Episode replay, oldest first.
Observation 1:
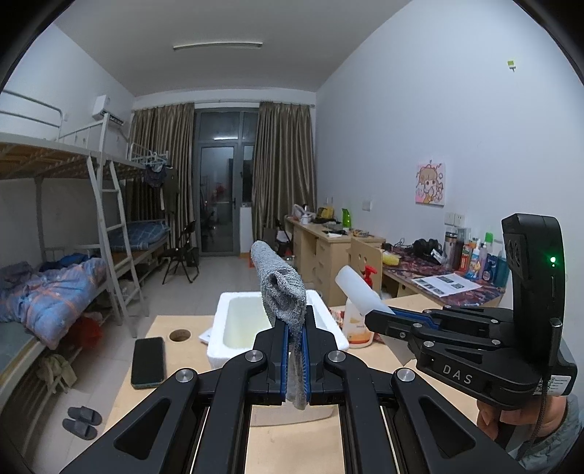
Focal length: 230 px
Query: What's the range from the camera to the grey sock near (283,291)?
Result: 0.11m
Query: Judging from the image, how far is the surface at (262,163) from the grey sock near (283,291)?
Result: 3.75m
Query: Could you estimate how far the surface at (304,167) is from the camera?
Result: 3.66m
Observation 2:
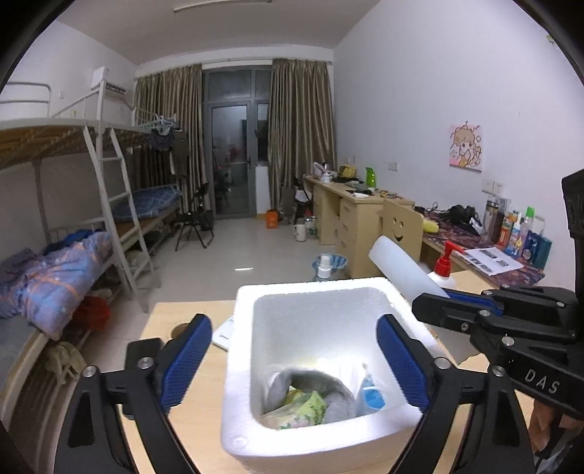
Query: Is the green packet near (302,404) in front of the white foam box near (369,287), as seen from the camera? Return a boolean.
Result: true
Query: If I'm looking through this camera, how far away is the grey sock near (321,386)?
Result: 0.22m
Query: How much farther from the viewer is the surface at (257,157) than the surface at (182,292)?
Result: 1.66m
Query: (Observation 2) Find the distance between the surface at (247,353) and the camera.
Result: 0.16m
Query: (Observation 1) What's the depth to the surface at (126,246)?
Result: 1.58m
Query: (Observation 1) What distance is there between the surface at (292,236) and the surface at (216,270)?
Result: 1.21m
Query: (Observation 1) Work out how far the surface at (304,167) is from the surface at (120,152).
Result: 3.24m
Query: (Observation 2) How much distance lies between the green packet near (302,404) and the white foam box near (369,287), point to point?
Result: 0.15m
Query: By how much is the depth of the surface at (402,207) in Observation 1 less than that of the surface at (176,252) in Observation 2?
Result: 0.77m
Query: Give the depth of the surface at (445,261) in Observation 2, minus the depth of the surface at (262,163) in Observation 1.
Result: -3.22m
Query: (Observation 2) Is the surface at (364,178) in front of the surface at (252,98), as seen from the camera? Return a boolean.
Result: true
